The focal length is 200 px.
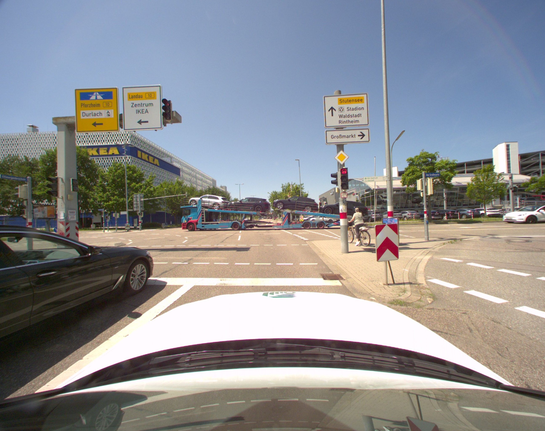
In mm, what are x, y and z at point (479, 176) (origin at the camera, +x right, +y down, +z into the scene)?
(26246, -4818, 26305)

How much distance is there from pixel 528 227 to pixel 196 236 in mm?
24469

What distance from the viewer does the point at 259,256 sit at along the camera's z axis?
299 inches

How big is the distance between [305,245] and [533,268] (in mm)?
7007

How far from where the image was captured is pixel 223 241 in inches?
478

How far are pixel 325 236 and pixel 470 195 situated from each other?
87.6 ft

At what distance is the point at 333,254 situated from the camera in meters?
7.56

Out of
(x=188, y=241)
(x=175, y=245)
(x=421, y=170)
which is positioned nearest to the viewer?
(x=175, y=245)

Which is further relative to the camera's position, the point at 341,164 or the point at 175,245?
the point at 175,245

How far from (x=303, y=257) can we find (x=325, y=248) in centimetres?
210

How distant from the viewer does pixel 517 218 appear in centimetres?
1852

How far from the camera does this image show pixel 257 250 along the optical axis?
344 inches

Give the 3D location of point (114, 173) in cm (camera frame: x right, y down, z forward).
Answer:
(-3687, -919, 4637)

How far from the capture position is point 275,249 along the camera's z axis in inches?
356

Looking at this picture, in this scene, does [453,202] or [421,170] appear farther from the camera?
[453,202]

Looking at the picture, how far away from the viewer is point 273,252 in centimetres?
827

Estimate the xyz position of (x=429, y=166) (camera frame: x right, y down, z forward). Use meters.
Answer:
(15.88, -4.86, 21.19)

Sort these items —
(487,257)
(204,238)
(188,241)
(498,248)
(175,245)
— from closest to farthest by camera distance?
1. (487,257)
2. (498,248)
3. (175,245)
4. (188,241)
5. (204,238)

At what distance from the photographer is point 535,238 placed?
9.89 meters

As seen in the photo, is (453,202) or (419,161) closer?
(419,161)

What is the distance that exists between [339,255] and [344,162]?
350cm

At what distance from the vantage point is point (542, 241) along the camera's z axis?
888 centimetres

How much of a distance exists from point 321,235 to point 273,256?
7.31 metres
